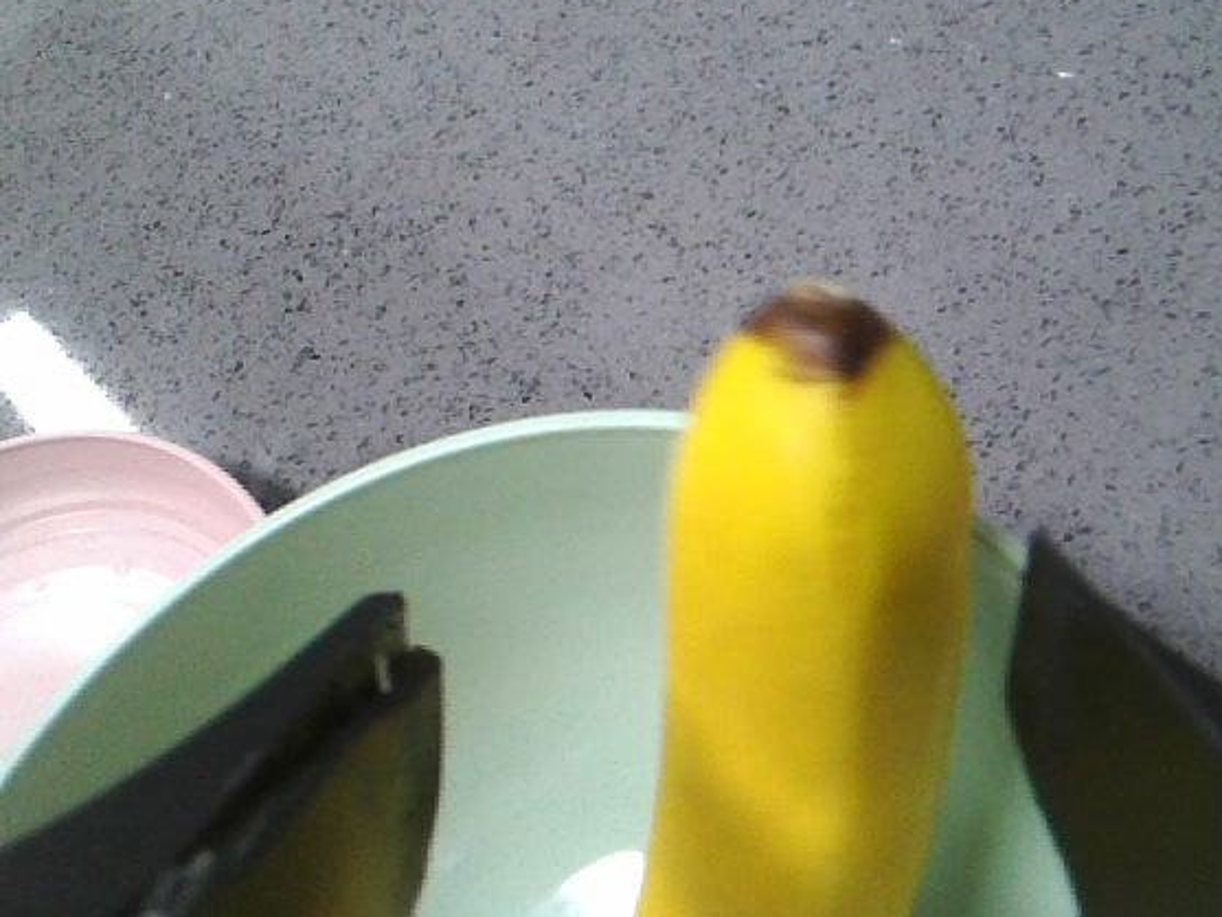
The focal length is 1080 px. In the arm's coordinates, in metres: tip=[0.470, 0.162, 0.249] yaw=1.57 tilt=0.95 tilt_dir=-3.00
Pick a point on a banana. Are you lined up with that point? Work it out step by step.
Banana: at (823, 615)
Where the gripper would land if lowered vertically: (724, 666)
Offset right in the image ≈ 0.012 m
Offset up in the image ≈ 0.003 m
Image right, in the arm's axes = (cos(yaw), sin(yaw)) = (cos(1.57), sin(1.57)) = (0.001, 1.000)
Image up, in the arm's axes = (-sin(yaw), cos(yaw)) = (-1.000, 0.001)
Move = offset right * image right + offset up * image up = 0.012 * (0.001, 1.000) + 0.003 * (-1.000, 0.001) = (-0.003, 0.012) m
Goal = tip + move = (0.470, 0.162) + (-0.003, 0.012) = (0.467, 0.174) m
Distance to move = sqrt((-0.003)^2 + 0.012^2) = 0.012 m
Lined up (within 0.02 m)? 0.012 < 0.02, so yes
